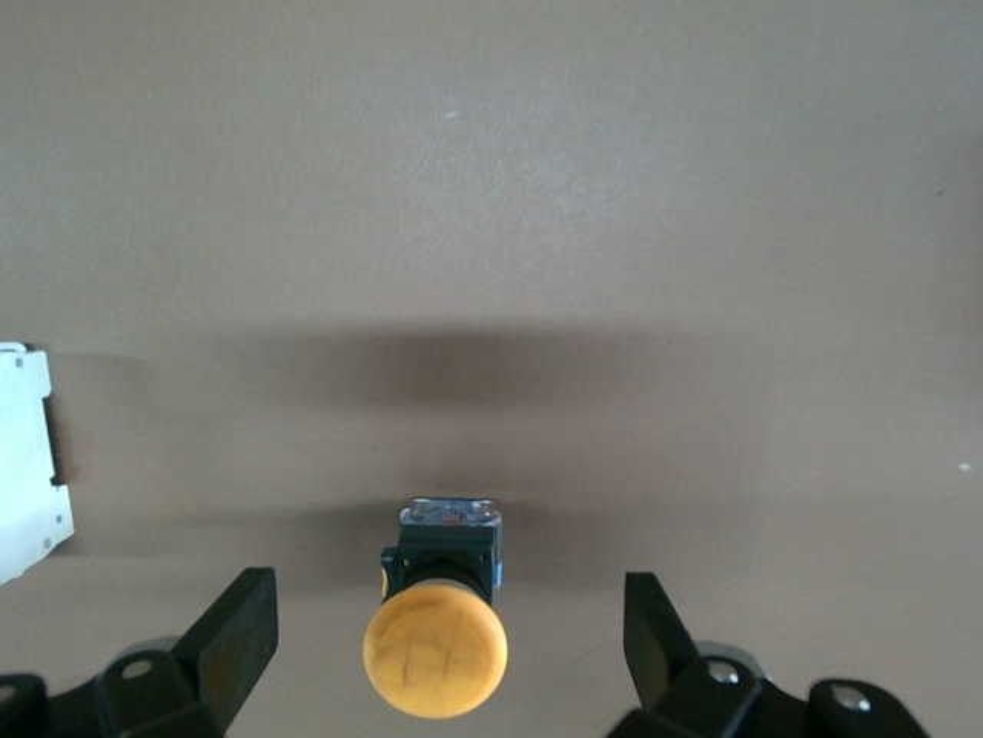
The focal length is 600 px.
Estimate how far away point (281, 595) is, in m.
0.238
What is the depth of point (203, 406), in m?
0.224
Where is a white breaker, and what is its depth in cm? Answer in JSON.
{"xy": [25, 463], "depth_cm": 20.9}
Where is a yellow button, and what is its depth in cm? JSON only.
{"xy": [435, 654], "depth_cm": 15.7}
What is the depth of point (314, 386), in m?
0.223
